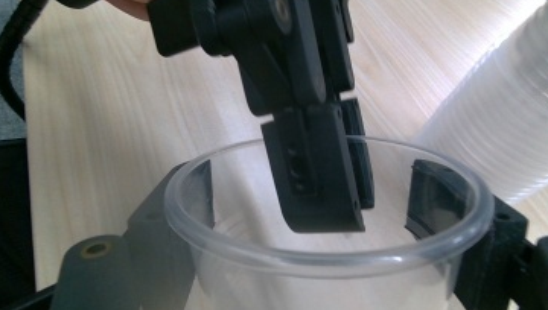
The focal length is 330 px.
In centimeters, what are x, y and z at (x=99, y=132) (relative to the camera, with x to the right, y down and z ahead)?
(-10.3, -1.3, 19.9)

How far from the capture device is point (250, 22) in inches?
2.98

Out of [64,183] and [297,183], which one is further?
[64,183]

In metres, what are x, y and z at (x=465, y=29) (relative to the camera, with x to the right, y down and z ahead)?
(0.207, -0.136, 0.352)

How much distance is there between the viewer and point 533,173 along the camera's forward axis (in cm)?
15.8

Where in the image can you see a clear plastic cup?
(326, 245)

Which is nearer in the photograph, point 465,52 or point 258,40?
point 258,40

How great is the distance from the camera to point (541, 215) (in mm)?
222

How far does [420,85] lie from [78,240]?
10.65 inches

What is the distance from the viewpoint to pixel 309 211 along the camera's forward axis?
0.332 ft

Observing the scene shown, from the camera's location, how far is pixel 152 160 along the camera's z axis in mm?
194

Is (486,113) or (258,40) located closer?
(258,40)

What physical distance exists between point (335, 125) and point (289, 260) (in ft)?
0.143

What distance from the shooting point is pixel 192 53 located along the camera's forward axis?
0.829ft

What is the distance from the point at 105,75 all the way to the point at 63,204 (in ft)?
0.317

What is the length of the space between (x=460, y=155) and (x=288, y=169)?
4.75 inches

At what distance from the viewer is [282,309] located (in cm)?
6.8

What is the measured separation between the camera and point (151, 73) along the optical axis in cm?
23.4
